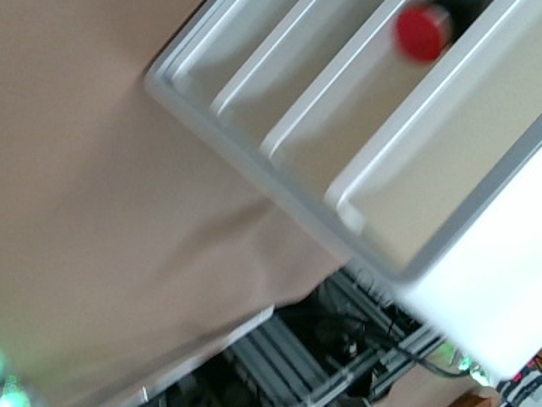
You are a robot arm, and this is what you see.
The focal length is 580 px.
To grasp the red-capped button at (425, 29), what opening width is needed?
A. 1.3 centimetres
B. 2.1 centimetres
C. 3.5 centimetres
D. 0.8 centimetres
C

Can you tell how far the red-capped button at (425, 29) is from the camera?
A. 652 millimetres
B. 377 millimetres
B

